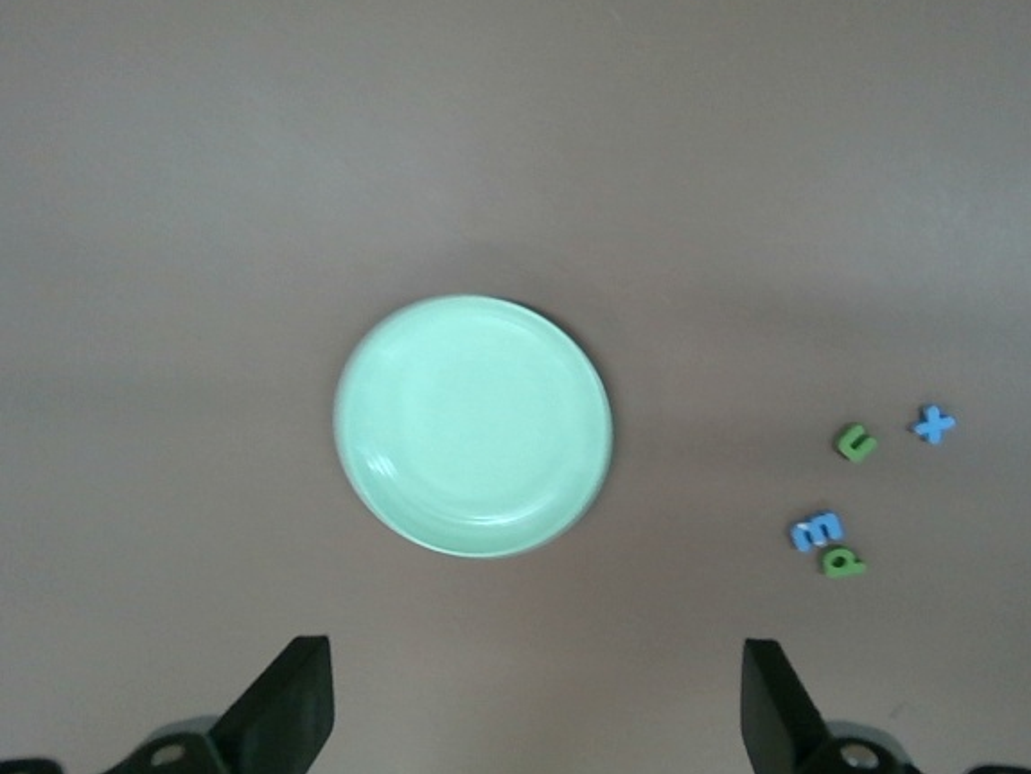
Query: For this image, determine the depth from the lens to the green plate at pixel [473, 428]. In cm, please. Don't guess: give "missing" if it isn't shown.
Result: 53.5 cm.
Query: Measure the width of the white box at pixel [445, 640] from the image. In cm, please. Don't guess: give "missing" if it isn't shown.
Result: missing
